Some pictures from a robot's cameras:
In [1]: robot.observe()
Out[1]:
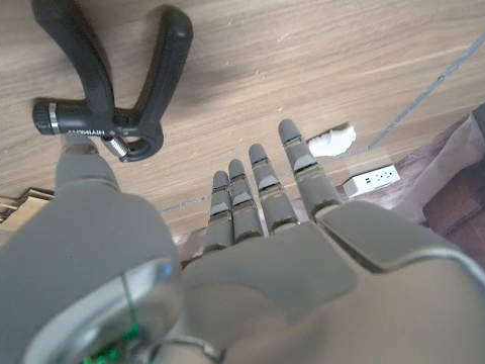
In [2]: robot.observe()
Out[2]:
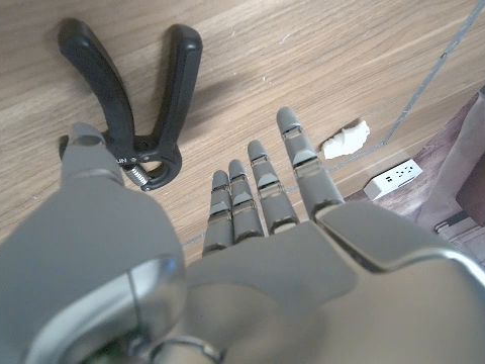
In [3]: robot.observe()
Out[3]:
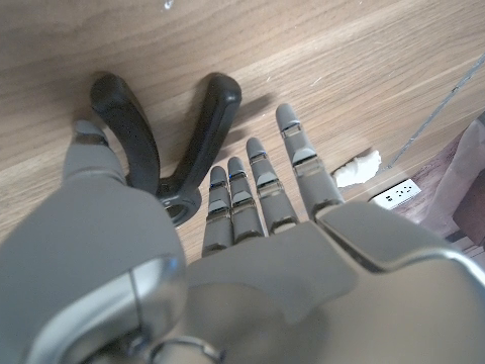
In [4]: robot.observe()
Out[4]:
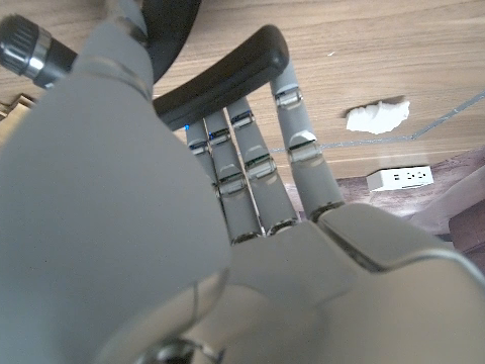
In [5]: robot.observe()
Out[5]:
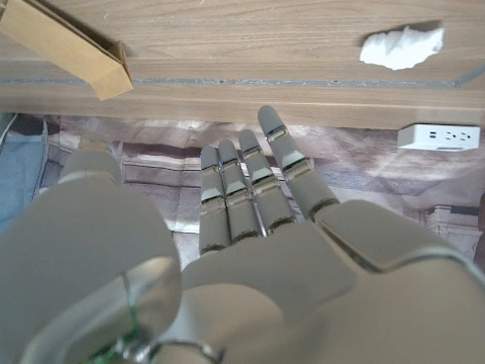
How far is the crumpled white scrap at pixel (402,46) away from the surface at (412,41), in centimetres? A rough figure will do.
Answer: 1 cm
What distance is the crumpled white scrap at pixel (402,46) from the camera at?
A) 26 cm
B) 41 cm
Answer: A)
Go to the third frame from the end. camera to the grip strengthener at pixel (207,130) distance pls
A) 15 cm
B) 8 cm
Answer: A)
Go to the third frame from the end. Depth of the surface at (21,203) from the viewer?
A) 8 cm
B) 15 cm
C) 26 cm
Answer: B)
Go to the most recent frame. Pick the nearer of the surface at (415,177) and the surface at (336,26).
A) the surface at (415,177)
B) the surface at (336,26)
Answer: B)
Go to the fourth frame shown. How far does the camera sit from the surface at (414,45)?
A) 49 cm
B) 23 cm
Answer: B)
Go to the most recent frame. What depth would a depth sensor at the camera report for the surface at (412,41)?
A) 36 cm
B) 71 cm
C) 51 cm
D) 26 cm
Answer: D)
